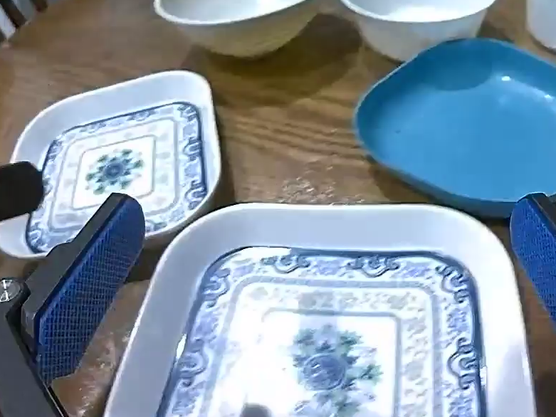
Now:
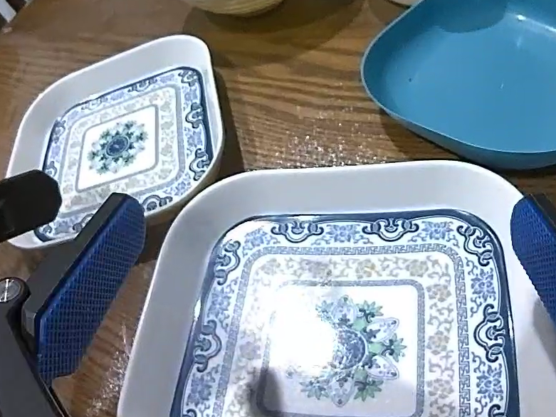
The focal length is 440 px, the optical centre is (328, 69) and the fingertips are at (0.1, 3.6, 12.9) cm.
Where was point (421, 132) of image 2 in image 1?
[406, 179]
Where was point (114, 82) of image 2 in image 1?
[113, 109]
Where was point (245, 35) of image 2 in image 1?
[243, 78]
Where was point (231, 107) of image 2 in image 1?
[227, 145]
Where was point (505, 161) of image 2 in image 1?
[483, 208]
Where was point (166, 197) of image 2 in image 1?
[160, 222]
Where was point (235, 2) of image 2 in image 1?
[236, 45]
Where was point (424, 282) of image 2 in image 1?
[403, 315]
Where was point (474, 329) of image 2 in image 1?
[448, 359]
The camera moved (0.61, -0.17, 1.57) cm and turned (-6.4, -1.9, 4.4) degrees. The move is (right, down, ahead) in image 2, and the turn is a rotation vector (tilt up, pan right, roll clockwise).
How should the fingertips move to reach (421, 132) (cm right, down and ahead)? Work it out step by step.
Match in image 1: (406, 179)
Lens distortion: too large to triangulate
Estimated depth: about 19.0 cm
Right of the camera = (x - centre x) * depth / focal length = (421 - 328) * 19.0 / 440 = 4.0 cm
Down from the camera = (y - centre y) * depth / focal length = (132 - 69) * 19.0 / 440 = 2.7 cm
From the fingertips = (right, down, depth) - fingertips = (4.0, 2.7, 19.0) - (0.1, 3.6, 12.9) = (3.9, -0.9, 6.1) cm
Between the fingers? no
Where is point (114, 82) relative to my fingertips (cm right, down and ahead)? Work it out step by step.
Match in image 1: (113, 109)
Lens distortion: large, but it has little effect on this depth
Without the rotation = (113, 109) rotated by (6.4, 1.9, -4.4) degrees = (134, 75)
Disparity in x = 134 - 114 = 20 px
Pixels from centre = 134 - 328 = -194 px
Depth = (focal length * move right - pixels from centre * move ahead) / disparity = (440 * 0.61 - (-194) * 1.57) / 20 = (268.4 - (-304.58)) / 20 = 572.98 / 20 = 28.6 cm
Right of the camera: about -15.2 cm
Down from the camera: about 1.0 cm
From the fingertips = (right, down, depth) - fingertips = (-15.2, 1.0, 28.6) - (0.1, 3.6, 12.9) = (-15.3, -2.6, 15.7) cm
Between the fingers? no
